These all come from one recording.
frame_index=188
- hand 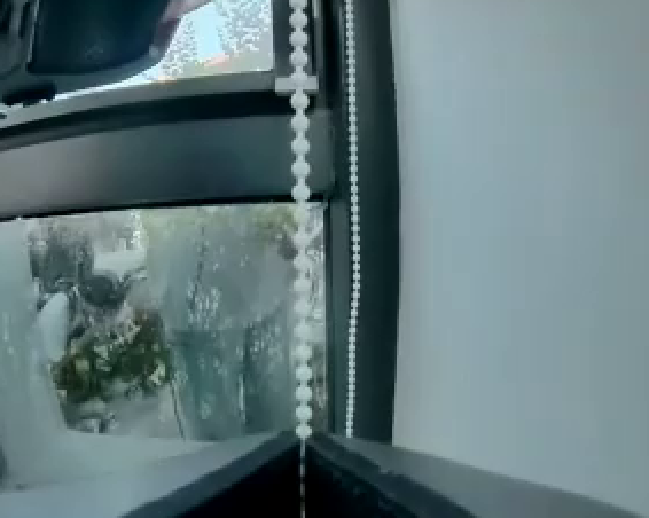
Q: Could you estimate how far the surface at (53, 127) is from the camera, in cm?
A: 24.0
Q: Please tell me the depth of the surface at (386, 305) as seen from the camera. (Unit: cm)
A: 22.8
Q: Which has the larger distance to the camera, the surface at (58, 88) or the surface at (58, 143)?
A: surface at (58, 143)
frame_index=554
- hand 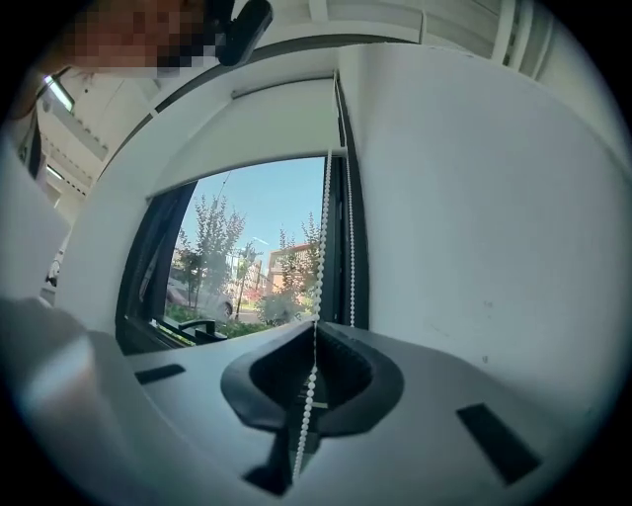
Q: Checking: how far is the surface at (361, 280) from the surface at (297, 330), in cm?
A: 15.0
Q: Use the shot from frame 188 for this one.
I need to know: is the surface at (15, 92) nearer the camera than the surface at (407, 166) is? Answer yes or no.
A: Yes.
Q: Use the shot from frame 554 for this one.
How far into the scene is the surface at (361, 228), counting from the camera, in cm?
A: 23.9
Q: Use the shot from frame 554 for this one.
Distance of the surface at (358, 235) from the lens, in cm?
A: 23.5
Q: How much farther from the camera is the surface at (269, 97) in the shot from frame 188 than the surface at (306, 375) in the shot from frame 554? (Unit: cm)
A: 16.1
